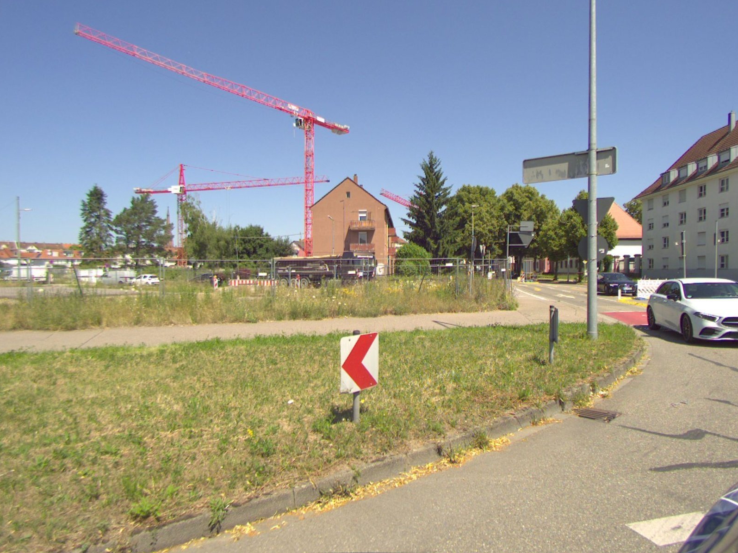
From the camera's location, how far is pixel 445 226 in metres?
65.8

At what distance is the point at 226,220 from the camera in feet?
239

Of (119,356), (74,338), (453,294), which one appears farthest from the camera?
(453,294)

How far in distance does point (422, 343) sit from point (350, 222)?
49992 mm

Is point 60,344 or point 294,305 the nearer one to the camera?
point 60,344

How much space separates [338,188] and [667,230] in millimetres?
44664

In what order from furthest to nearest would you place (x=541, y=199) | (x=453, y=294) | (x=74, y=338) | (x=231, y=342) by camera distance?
(x=541, y=199) > (x=453, y=294) > (x=74, y=338) > (x=231, y=342)

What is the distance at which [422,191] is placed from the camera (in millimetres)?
68312

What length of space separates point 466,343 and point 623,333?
397 cm

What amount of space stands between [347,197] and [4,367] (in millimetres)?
52202

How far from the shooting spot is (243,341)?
9.61 m

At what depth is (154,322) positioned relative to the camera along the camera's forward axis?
13169mm

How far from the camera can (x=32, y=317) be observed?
12.5 metres

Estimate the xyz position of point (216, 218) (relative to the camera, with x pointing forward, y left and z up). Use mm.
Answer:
(74176, 24728, 9065)

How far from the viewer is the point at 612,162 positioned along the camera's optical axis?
9.56 metres

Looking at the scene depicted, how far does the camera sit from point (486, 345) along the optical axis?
28.7ft

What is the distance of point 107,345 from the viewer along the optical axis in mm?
9402

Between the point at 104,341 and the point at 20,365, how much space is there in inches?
132

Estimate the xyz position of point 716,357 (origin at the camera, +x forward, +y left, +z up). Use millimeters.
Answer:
(8275, -6220, -1391)

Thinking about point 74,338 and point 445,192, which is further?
point 445,192

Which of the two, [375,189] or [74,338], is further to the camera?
[375,189]

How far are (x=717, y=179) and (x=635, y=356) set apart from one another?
58617 mm

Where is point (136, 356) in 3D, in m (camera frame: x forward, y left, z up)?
(8.10, 4.10, -1.36)
